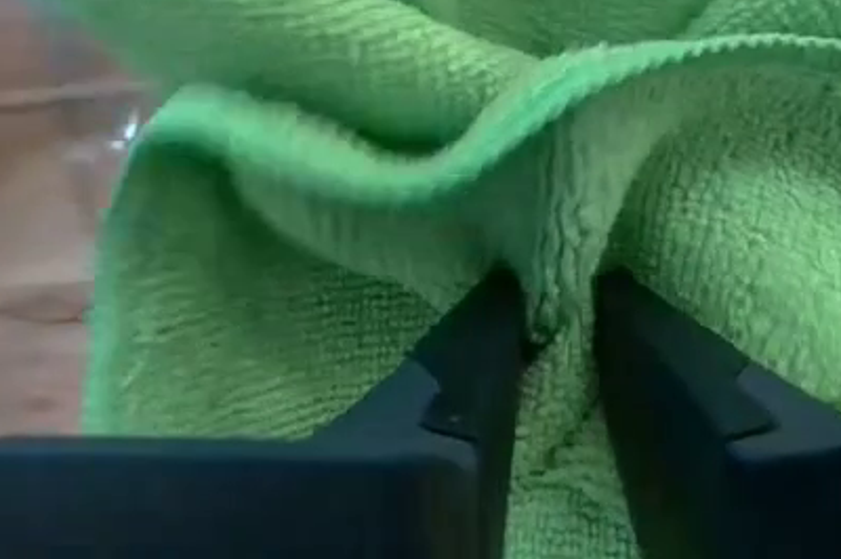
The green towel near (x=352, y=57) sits 5 centimeters from the gripper's fingertips.
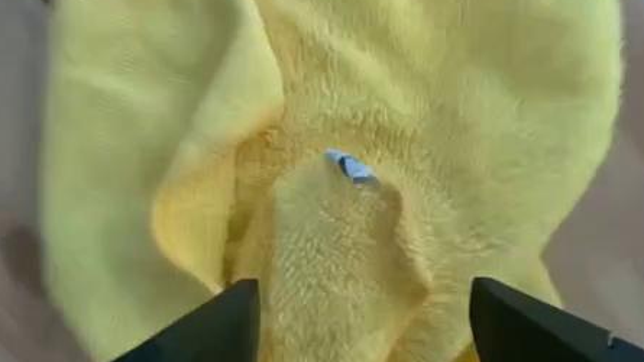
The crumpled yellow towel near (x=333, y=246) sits 4 centimeters from the gripper's fingertips.
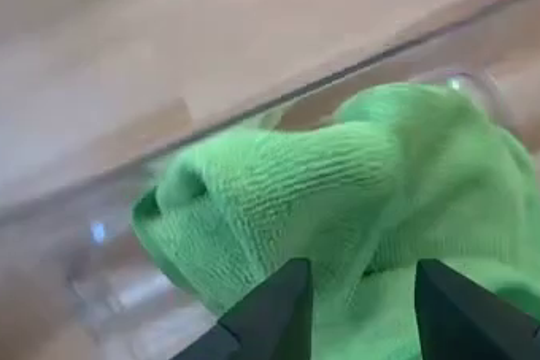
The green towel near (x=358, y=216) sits 5 centimeters from the gripper's fingertips.
